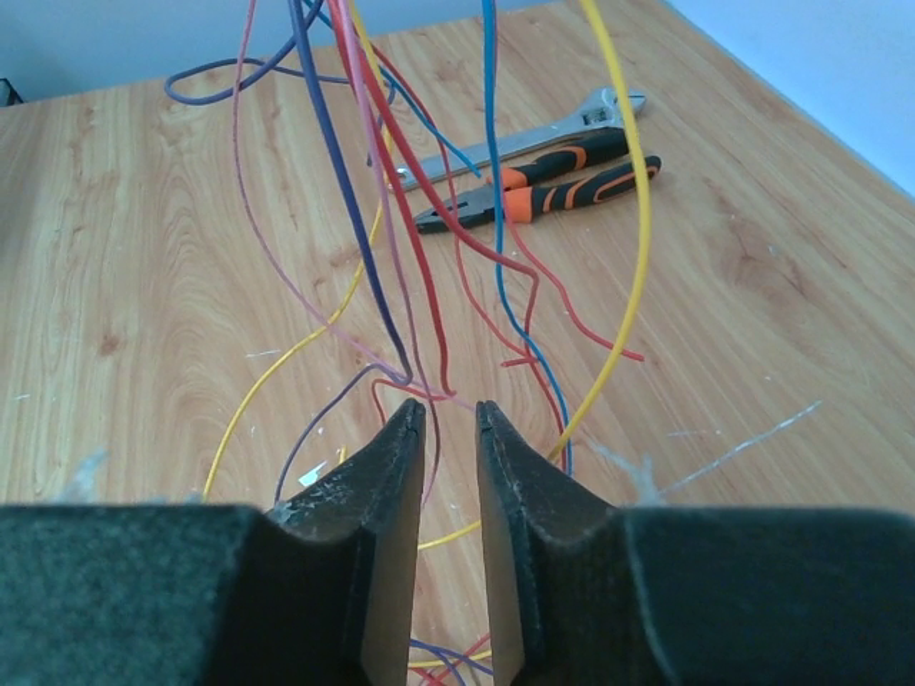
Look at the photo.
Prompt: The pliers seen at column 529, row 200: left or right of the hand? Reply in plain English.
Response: Looks like right.

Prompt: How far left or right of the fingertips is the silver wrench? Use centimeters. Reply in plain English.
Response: 13.3 cm to the right, roughly.

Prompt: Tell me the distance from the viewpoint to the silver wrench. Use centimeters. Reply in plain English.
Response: Roughly 48.3 cm from the viewpoint.

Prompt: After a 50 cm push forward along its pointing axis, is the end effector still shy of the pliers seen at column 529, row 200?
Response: No.

